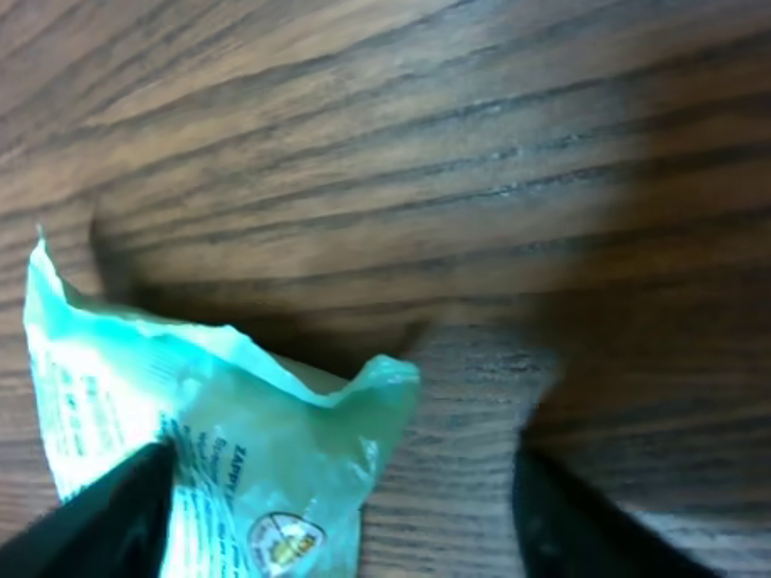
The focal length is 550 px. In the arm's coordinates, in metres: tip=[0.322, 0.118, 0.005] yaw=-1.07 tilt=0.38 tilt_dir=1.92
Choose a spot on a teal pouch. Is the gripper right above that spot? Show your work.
Teal pouch: pixel (286, 432)
Where the gripper would land: (345, 473)
Gap right in the picture ≈ -0.007 m
Gap up in the picture ≈ 0.013 m
Picture right, in the arm's axes = (cos(yaw), sin(yaw)) = (cos(-1.07), sin(-1.07)) = (0.480, -0.877)
Picture up, in the arm's axes = (-sin(yaw), cos(yaw)) = (0.877, 0.480)
Move = gap right × picture right + gap up × picture up = -0.007 × (0.480, -0.877) + 0.013 × (0.877, 0.480) = (0.008, 0.012) m
Goal = tip + move = (0.322, 0.118) + (0.008, 0.012) = (0.330, 0.130) m
Distance to move = √(0.008² + 0.012²) = 0.014 m
Lined up (within 0.02 m)? 0.014 < 0.02, so yes
